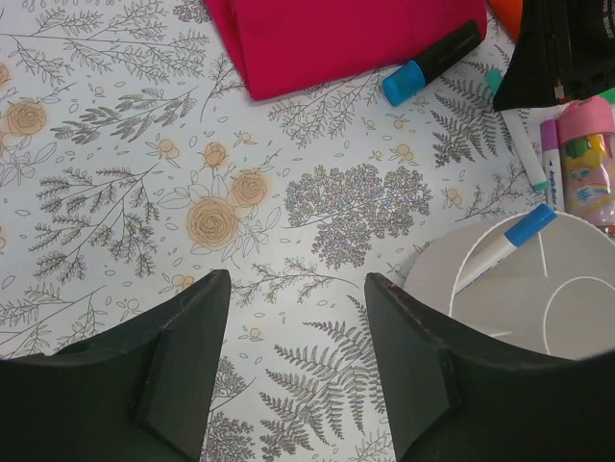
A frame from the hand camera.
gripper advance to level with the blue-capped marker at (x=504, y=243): 7.1 centimeters
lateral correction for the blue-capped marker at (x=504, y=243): Right by 13.5 centimeters
